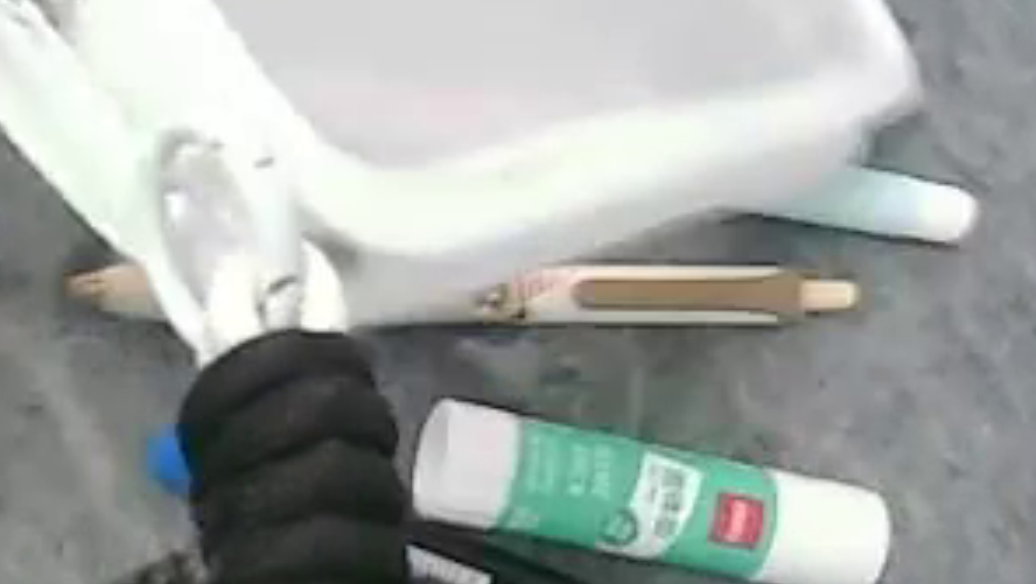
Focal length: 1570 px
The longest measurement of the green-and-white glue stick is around 8 centimeters.
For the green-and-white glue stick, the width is 2 centimeters.
